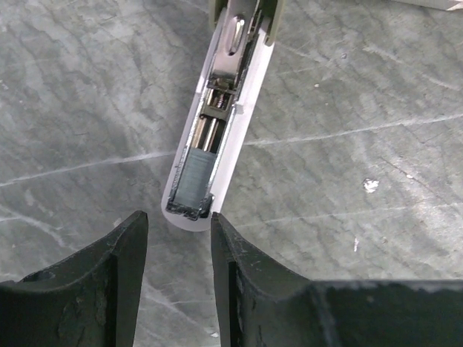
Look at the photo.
The stapler near (243, 18) lies ahead of the gripper tips, along the gripper axis, by 4.5 centimeters.
To center on the stapler near (243, 18), the arm must translate right.
